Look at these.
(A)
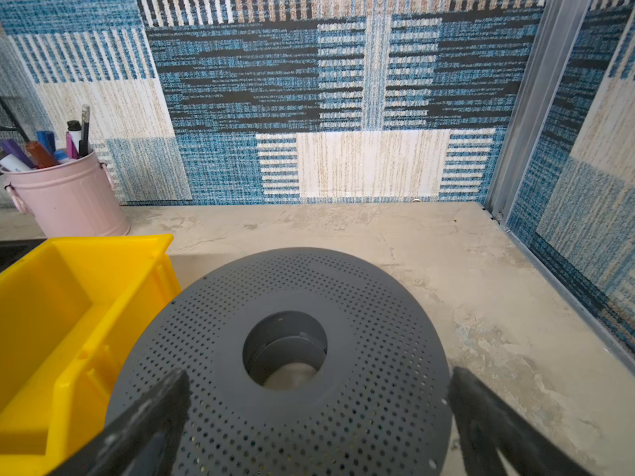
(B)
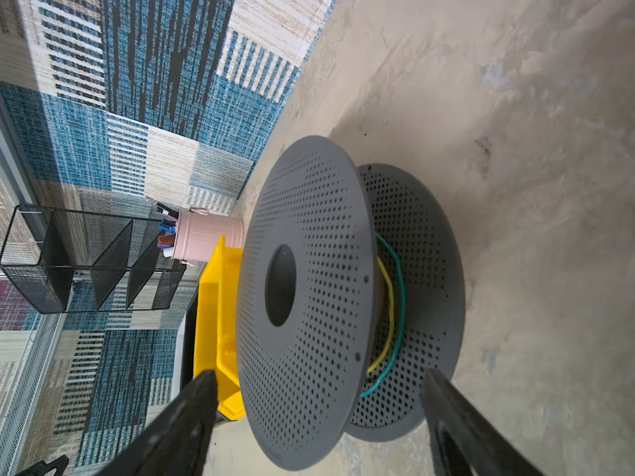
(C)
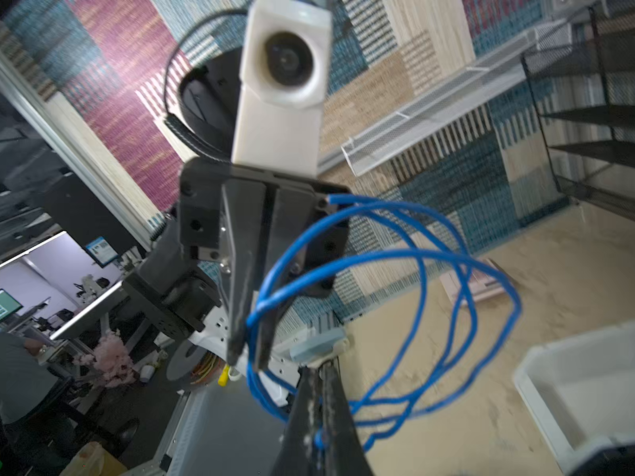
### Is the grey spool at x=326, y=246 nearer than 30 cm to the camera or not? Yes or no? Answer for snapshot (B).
yes

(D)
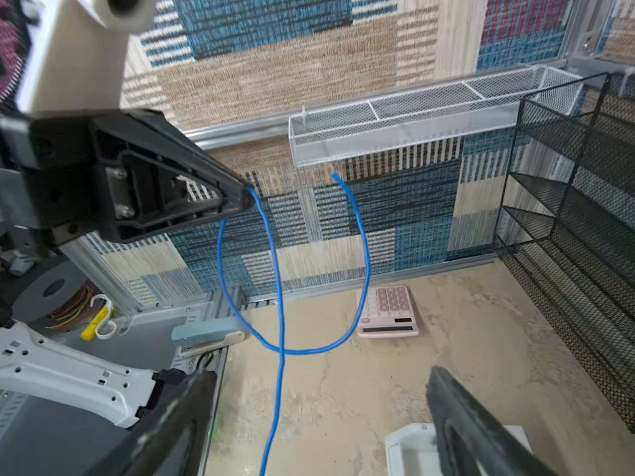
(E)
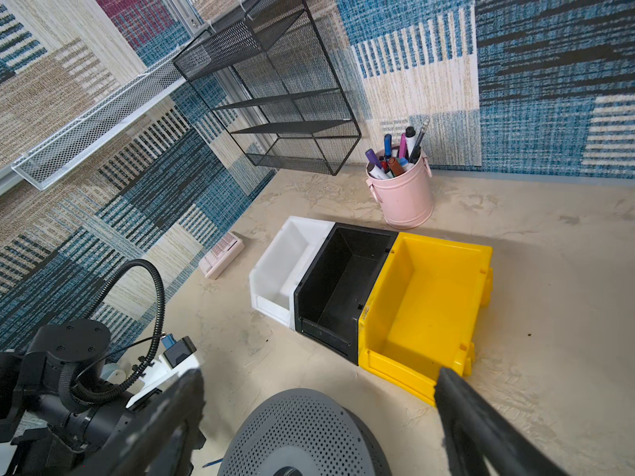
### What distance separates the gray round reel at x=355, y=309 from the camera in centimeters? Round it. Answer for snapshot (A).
20

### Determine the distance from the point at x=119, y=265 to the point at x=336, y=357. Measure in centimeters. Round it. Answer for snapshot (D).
57

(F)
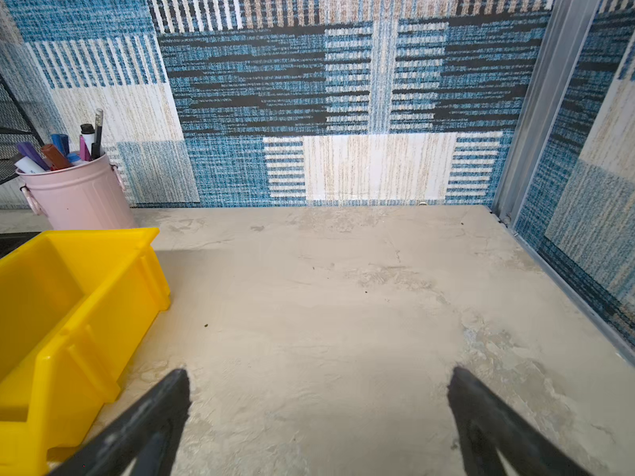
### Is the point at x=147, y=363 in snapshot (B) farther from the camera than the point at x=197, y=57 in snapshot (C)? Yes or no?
yes

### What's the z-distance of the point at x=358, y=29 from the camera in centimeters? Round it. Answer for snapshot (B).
27

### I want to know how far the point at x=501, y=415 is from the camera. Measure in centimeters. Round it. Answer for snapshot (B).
12

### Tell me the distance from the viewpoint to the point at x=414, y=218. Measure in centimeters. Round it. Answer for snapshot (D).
65

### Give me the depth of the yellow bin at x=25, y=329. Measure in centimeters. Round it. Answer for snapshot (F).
25

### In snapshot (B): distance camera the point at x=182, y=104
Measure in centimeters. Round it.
46

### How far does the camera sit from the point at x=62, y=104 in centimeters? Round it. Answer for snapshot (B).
43

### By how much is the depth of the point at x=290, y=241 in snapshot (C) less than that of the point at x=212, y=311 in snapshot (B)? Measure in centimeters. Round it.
26

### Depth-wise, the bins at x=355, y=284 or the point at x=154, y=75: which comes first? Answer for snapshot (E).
bins at x=355, y=284

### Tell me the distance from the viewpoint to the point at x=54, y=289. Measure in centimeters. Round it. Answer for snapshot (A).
26

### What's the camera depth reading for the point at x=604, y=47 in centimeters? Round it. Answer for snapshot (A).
30

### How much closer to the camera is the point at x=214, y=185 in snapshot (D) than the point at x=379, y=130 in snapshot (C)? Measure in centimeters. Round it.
44

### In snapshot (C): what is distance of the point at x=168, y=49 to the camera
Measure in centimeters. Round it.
55

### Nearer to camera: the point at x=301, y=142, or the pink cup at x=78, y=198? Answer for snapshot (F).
pink cup at x=78, y=198

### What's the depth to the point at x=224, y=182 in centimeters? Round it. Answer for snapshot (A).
50

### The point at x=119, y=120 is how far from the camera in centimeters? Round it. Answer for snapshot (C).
60

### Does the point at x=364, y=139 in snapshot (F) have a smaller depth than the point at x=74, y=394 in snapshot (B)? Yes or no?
yes

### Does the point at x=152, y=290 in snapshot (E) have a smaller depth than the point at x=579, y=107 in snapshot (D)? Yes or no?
no

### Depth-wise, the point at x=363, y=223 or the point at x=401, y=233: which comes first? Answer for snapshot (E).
point at x=401, y=233

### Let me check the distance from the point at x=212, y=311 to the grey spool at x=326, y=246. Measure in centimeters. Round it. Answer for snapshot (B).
30

